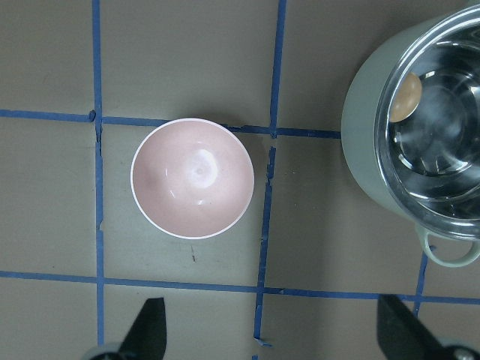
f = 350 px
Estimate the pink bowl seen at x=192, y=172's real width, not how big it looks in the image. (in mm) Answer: My estimate is 148mm.
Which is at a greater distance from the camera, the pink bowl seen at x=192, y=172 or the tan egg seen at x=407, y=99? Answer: Farther: the pink bowl
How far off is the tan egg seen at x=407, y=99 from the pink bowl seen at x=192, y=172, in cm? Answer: Roughly 28.2cm.
